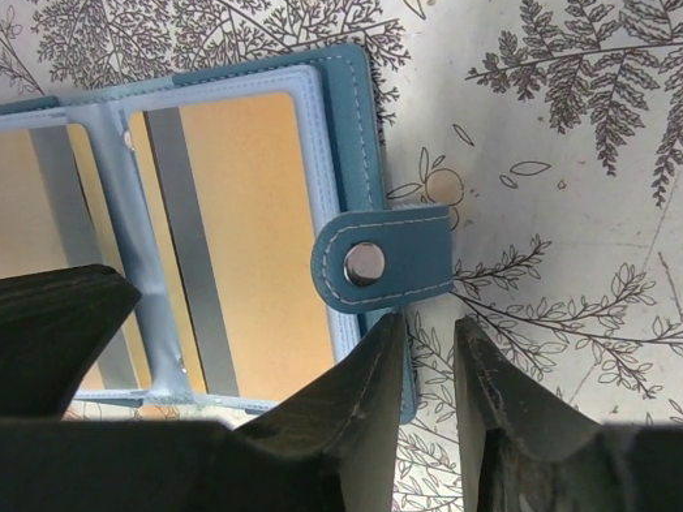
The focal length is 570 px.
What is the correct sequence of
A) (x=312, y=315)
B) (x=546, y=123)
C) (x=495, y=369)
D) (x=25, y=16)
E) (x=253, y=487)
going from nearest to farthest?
1. (x=253, y=487)
2. (x=495, y=369)
3. (x=546, y=123)
4. (x=312, y=315)
5. (x=25, y=16)

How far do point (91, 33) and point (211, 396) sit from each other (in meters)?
0.113

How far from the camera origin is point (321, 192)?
143 mm

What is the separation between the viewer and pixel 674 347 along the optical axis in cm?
12.4

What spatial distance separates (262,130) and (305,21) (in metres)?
0.030

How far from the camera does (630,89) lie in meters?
0.115

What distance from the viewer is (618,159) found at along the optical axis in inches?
4.70

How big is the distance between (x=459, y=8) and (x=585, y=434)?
99 mm

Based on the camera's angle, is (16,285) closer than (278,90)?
No

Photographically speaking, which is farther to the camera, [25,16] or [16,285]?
[25,16]

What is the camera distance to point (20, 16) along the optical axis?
7.36 inches

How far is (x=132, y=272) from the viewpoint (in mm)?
182

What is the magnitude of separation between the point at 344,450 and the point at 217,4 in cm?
13.0

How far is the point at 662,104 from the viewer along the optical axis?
0.369ft

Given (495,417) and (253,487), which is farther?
(495,417)

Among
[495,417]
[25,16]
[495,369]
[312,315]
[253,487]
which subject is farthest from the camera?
[25,16]

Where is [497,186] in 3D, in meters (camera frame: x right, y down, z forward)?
(0.038, -0.017, 0.134)

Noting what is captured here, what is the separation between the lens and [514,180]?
0.132 m

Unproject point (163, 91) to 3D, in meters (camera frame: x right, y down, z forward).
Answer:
(-0.046, -0.043, 0.158)

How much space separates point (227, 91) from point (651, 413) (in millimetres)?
134

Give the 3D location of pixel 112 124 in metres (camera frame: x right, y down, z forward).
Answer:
(-0.063, -0.037, 0.169)

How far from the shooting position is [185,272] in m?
0.170

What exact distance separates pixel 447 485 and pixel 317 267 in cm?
8.5
